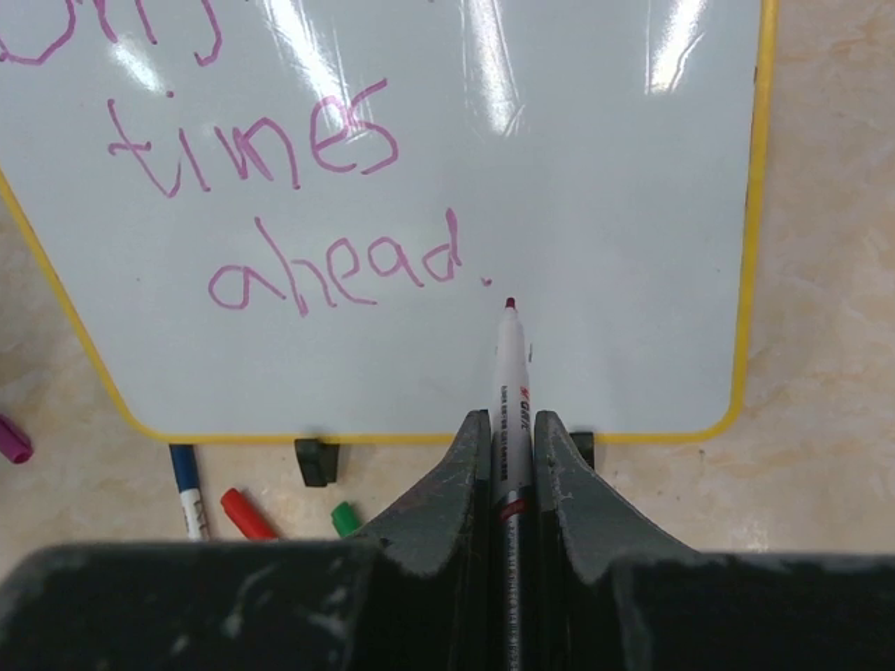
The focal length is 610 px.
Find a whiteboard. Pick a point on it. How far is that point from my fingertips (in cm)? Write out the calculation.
Where the fingertips would meet: pixel (519, 423), depth: about 14.9 cm
Whiteboard: pixel (306, 174), depth: about 26.6 cm
Ahead = object depth - fingertip depth = 26.6 - 14.9 = 11.7 cm
Right of the fingertips: about -9.7 cm
Down from the fingertips: about -9.4 cm
Total distance = sqrt(ahead^2 + right^2 + down^2) = sqrt(11.7^2 + (-9.7)^2 + (-9.4)^2) = 17.9 cm
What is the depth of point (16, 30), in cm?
24.9
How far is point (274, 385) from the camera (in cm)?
32.0
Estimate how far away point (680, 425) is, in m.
0.314
